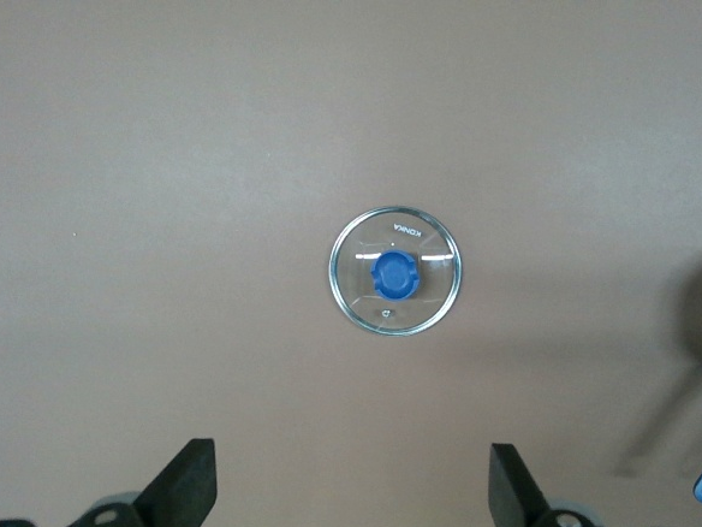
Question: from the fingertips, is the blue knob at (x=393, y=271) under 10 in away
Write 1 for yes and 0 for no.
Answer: 0

